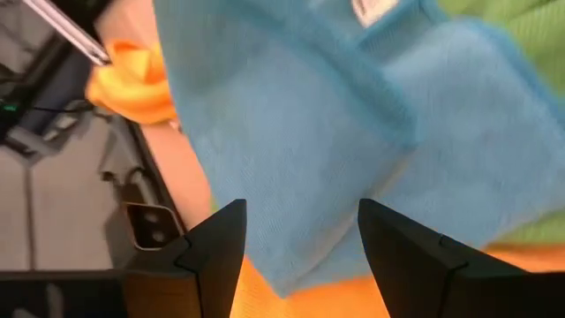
depth from camera for the spot at (435,291)
Report lengths in cm.
6.4 cm
What is the distance between the camera and the spot at (86,22)? Report lengths in cm.
44.8 cm
How far off is the spot at (86,22) from the spot at (435,291)? Report lengths in cm.
57.2 cm
What distance is there between the spot at (387,162) and the spot at (308,193)? Report lengths in cm.
3.9 cm
